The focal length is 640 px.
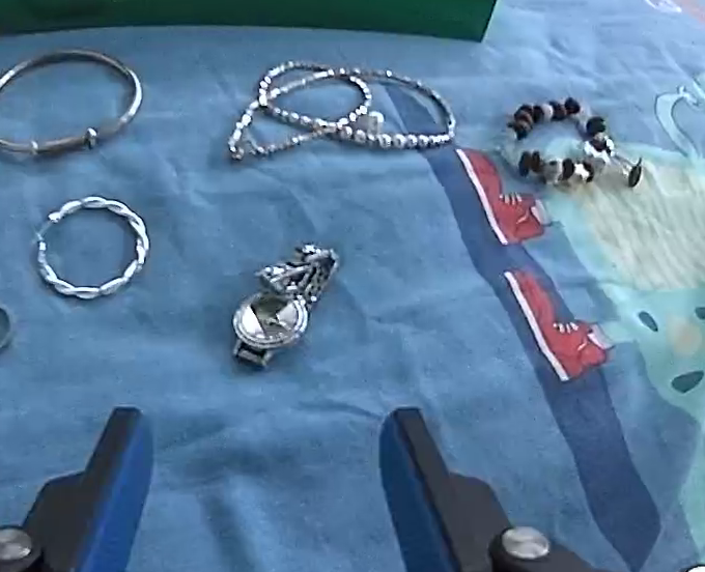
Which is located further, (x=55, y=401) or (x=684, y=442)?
(x=684, y=442)

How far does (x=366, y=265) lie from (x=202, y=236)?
0.06 metres

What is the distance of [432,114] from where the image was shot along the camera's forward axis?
28.5cm

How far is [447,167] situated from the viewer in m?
0.27

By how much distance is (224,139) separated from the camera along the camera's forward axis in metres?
0.25

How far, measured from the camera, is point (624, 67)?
36.5 centimetres

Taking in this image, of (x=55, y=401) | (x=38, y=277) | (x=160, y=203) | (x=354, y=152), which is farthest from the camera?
(x=354, y=152)

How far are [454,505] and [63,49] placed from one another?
0.27 m

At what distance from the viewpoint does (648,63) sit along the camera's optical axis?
0.38 meters

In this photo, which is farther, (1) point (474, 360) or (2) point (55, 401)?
(1) point (474, 360)

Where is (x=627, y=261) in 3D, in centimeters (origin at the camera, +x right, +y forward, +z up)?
(12.4, 26.7, 1.0)

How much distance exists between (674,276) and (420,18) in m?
0.18

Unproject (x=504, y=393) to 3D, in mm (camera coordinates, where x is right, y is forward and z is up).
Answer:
(53, 214, -37)

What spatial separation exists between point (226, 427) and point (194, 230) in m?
0.07

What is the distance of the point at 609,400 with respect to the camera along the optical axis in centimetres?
22.2

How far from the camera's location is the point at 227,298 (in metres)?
0.21

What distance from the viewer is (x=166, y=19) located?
28.6cm

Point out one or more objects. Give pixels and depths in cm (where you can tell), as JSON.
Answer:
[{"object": "green tray", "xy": [208, 6], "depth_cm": 28.6}, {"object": "silver necklace", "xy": [342, 113]}, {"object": "beaded bracelet", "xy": [567, 144]}, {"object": "silver bangle", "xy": [59, 102]}, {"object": "twisted silver hoop", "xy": [93, 245]}, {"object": "watch", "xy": [281, 307], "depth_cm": 21.4}]
